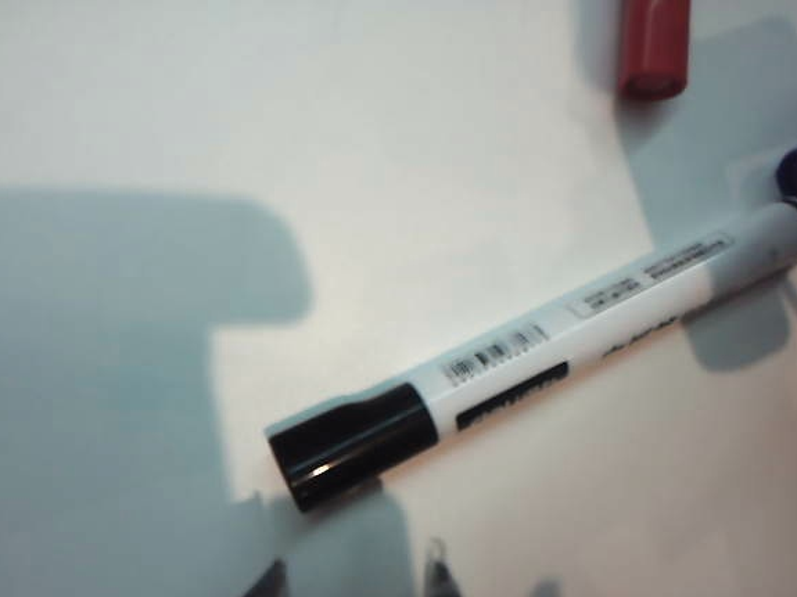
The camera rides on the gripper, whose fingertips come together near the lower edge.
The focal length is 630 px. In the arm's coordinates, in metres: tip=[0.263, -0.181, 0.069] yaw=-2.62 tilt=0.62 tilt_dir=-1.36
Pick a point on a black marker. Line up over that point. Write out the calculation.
Black marker: at (534, 369)
Going straight down, the gripper lands at: (334, 527)
Error right in the picture: about 0.039 m
Error up in the picture: about 0.034 m
Picture right, in the arm's axes = (cos(yaw), sin(yaw)) = (cos(-2.62), sin(-2.62)) = (-0.867, -0.498)
Picture up, in the arm's axes = (-sin(yaw), cos(yaw)) = (0.498, -0.867)
Move = error right * picture right + error up * picture up = 0.039 * (-0.867, -0.498) + 0.034 * (0.498, -0.867) = (-0.017, -0.049) m
Target = tip + move = (0.263, -0.181) + (-0.017, -0.049) = (0.246, -0.230) m
Distance to move = sqrt((-0.017)^2 + (-0.049)^2) = 0.052 m
Lined up already (within 0.02 m)? 0.052 >= 0.02, so no
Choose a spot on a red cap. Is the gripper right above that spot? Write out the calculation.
Red cap: at (654, 45)
Going straight down, the gripper lands at: (334, 527)
Error right in the picture: about 0.067 m
Error up in the picture: about 0.108 m
Picture right, in the arm's axes = (cos(yaw), sin(yaw)) = (cos(-2.62), sin(-2.62)) = (-0.867, -0.498)
Picture up, in the arm's axes = (-sin(yaw), cos(yaw)) = (0.498, -0.867)
Move = error right * picture right + error up * picture up = 0.067 * (-0.867, -0.498) + 0.108 * (0.498, -0.867) = (-0.004, -0.127) m
Target = tip + move = (0.263, -0.181) + (-0.004, -0.127) = (0.259, -0.308) m
Distance to move = sqrt((-0.004)^2 + (-0.127)^2) = 0.127 m
Lined up (within 0.02 m)? 0.127 >= 0.02, so no
